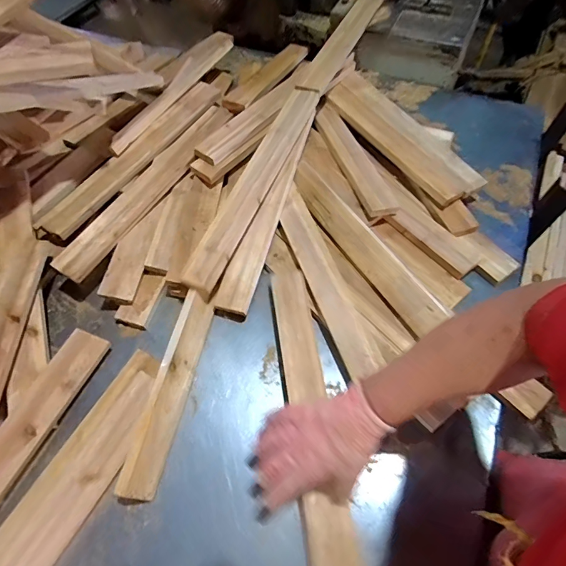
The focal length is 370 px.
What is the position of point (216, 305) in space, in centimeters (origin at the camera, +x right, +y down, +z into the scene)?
(-12.0, 4.0, 67.4)

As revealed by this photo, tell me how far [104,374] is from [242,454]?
0.276 meters

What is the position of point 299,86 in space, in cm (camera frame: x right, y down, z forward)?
(3.7, -44.5, 84.3)

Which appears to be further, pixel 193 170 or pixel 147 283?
pixel 193 170

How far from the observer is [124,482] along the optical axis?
0.495 metres

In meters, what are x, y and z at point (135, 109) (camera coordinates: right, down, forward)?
(-0.375, -0.440, 0.946)

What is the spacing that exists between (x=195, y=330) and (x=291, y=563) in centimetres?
36.1

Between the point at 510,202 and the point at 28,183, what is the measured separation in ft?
3.384

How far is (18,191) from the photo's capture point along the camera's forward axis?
2.384 ft

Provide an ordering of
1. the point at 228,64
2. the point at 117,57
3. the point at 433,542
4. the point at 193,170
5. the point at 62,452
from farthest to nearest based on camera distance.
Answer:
the point at 228,64, the point at 117,57, the point at 193,170, the point at 62,452, the point at 433,542

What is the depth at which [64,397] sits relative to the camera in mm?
590

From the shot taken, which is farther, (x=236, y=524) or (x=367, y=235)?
(x=367, y=235)

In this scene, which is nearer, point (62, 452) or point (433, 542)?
point (433, 542)

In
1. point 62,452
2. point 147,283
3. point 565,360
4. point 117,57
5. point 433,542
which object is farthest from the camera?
point 117,57

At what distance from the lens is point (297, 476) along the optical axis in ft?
1.418

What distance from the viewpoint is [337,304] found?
0.652 m

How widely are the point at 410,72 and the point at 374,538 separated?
1108mm

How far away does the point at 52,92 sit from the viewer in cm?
65.1

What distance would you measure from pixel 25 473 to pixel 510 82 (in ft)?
9.060

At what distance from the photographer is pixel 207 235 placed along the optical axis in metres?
0.676

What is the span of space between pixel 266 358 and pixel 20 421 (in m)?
0.380

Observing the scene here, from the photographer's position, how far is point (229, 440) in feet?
1.907

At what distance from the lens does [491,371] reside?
362 millimetres
